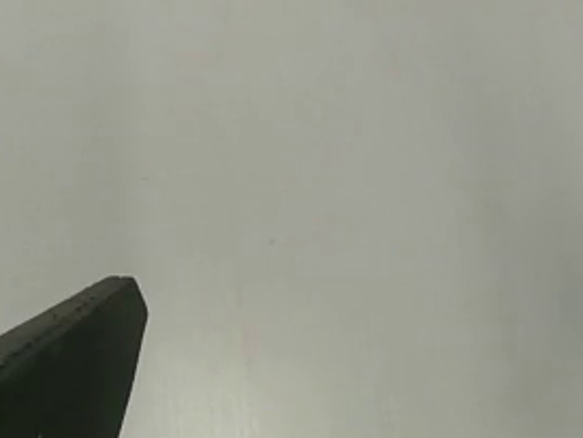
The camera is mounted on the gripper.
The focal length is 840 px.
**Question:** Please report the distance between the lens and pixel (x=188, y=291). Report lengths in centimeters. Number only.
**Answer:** 38.1

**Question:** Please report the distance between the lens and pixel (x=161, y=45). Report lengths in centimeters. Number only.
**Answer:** 39.8

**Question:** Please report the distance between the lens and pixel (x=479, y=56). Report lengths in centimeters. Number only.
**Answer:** 49.1

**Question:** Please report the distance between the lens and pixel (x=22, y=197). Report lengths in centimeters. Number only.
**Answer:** 35.7

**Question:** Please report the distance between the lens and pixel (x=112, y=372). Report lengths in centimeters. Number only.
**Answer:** 13.9

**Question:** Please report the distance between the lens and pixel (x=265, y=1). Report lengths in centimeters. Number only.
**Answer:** 42.9

